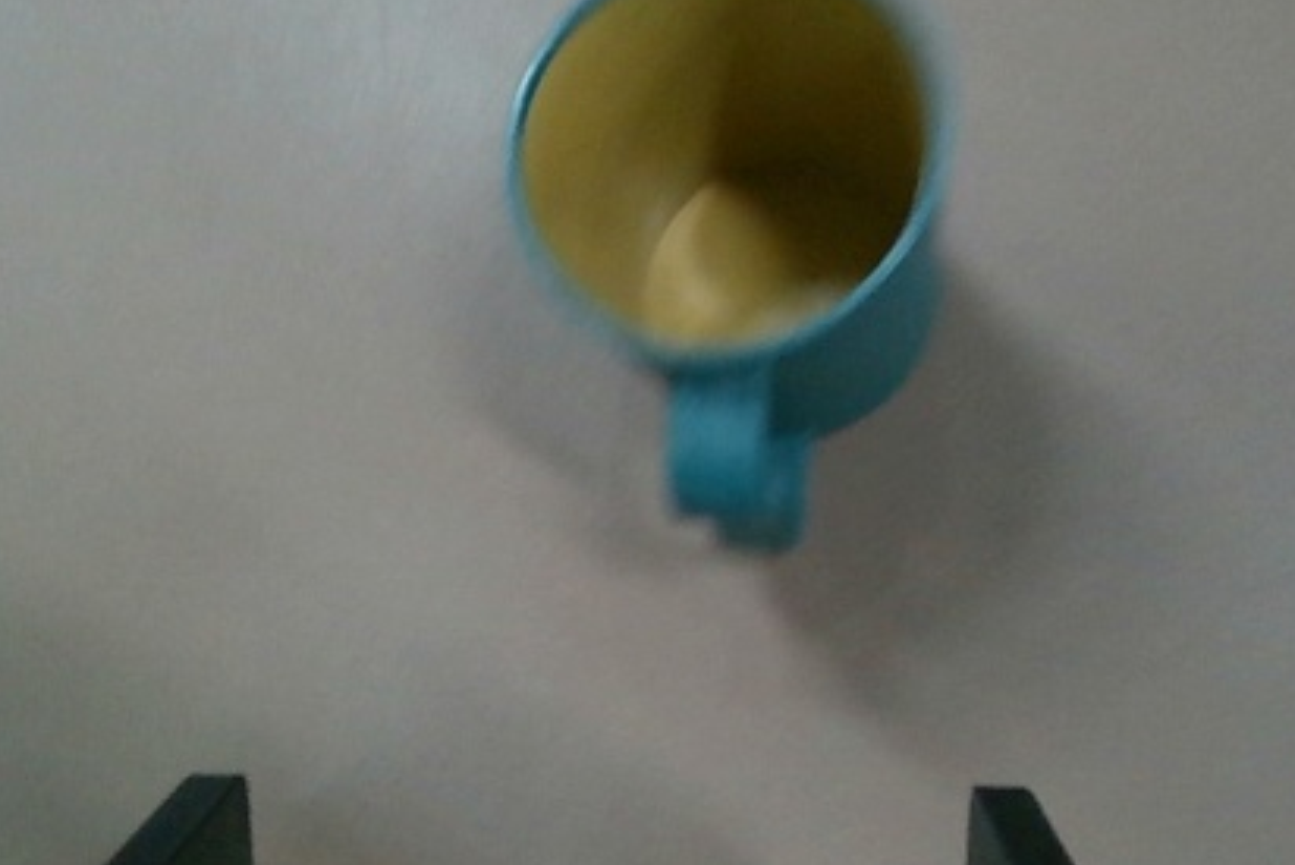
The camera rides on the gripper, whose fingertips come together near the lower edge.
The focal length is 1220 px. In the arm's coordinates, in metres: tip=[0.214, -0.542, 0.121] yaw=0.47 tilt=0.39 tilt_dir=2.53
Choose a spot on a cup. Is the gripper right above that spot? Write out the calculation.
Cup: at (730, 158)
Where the gripper would land: (752, 787)
Gap right in the image ≈ 0.002 m
Gap up in the image ≈ 0.155 m
Image right, in the arm's axes = (cos(yaw), sin(yaw)) = (cos(0.47), sin(0.47)) = (0.892, 0.453)
Image up, in the arm's axes = (-sin(yaw), cos(yaw)) = (-0.453, 0.892)
Move = gap right * image right + gap up * image up = 0.002 * (0.892, 0.453) + 0.155 * (-0.453, 0.892) = (-0.068, 0.139) m
Goal = tip + move = (0.214, -0.542) + (-0.068, 0.139) = (0.146, -0.403) m
Distance to move = sqrt((-0.068)^2 + 0.139^2) = 0.155 m
Lined up (within 0.02 m)? 0.155 >= 0.02, so no
